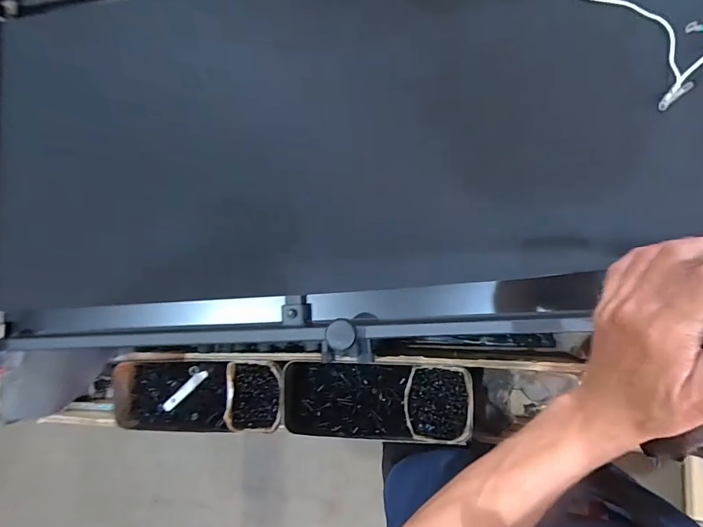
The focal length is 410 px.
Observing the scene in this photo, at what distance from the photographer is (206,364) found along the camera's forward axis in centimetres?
74.0

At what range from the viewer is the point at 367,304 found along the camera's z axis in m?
0.509

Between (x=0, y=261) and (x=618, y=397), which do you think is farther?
(x=0, y=261)

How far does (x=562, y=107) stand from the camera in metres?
0.511

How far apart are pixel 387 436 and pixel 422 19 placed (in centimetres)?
62.6

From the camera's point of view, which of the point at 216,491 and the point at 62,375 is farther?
the point at 216,491

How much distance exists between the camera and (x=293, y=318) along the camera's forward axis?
465mm

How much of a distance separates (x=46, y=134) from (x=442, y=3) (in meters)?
0.628

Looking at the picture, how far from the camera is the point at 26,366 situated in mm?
538

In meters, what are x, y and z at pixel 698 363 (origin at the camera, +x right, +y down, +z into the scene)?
(0.212, 0.061, 0.251)

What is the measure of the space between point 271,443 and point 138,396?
0.664 meters

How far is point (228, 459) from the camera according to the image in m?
1.284

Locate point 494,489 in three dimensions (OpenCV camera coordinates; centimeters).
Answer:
(11.0, 17.4, 31.6)

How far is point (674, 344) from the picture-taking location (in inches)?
10.00

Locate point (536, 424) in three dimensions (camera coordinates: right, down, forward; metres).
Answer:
(0.150, 0.131, 0.332)

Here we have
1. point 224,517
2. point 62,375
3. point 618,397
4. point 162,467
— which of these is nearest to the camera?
point 618,397

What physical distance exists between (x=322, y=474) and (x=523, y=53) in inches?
53.95

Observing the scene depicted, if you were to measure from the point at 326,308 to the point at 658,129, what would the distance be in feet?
1.395

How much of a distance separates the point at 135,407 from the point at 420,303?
59.3 centimetres

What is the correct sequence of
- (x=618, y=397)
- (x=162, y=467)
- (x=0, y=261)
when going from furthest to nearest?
(x=162, y=467) → (x=0, y=261) → (x=618, y=397)

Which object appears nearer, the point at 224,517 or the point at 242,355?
the point at 242,355

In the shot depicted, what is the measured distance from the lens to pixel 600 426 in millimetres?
300

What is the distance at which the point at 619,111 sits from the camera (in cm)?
48.2
